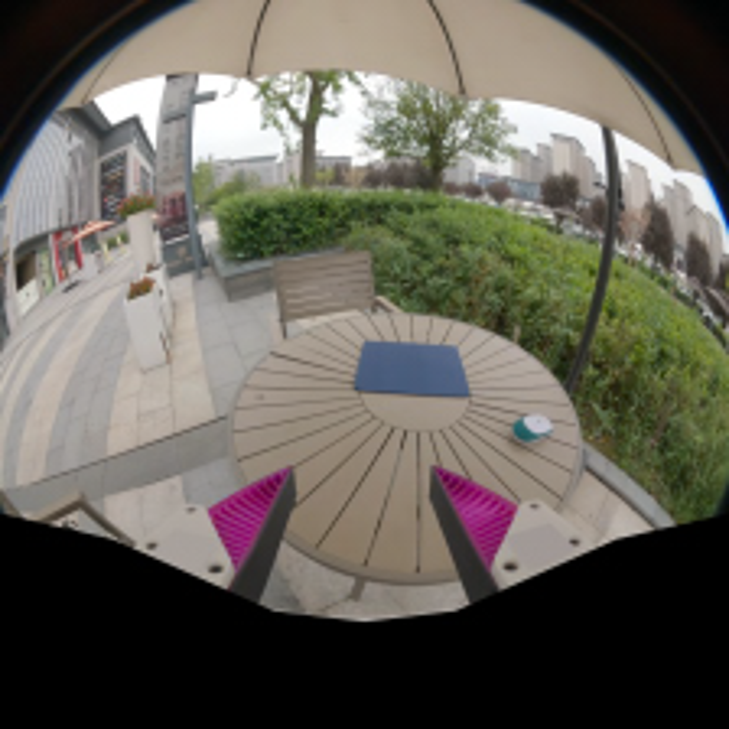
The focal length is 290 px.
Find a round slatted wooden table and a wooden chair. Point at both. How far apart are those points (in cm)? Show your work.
Round slatted wooden table: at (375, 457), depth ≈ 47.0 cm
Wooden chair: at (323, 288), depth ≈ 130.0 cm
Offset across the image ≈ 55.7 cm
Depth offset = 130.0 - 47.0 = 83.0 cm
Distance = √(offset across the image² + depth offset²) = √(55.7² + 83.0²) = 100.0 cm
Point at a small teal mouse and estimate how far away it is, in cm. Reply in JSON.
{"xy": [532, 427], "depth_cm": 46.5}
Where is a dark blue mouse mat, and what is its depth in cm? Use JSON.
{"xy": [411, 372], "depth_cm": 66.8}
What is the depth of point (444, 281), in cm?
233.4
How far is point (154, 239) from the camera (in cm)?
387.1
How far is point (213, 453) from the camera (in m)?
1.341
